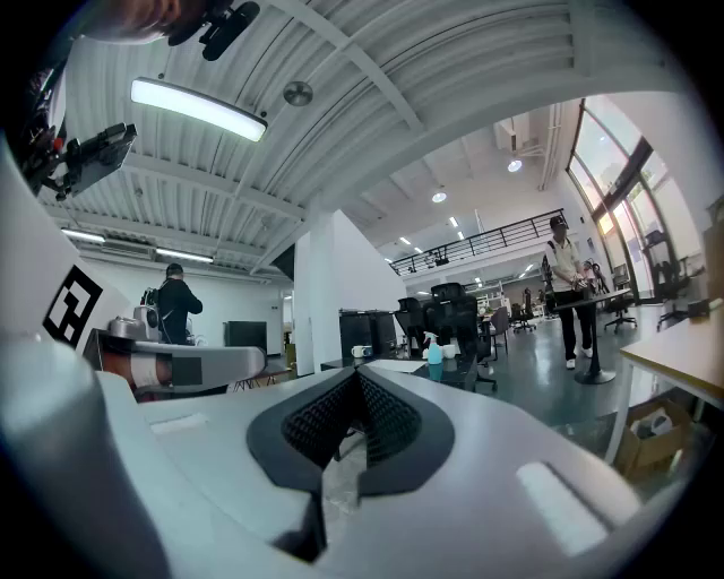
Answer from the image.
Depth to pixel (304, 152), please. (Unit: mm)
roughly 1486 millimeters
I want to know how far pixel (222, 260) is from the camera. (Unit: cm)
roughly 362.7 centimeters
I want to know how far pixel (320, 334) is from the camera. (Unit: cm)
roughly 177.4 centimeters
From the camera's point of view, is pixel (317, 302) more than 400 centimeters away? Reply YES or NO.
NO
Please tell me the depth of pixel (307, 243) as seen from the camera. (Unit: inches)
roughly 110.2 inches
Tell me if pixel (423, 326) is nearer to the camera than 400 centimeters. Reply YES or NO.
YES
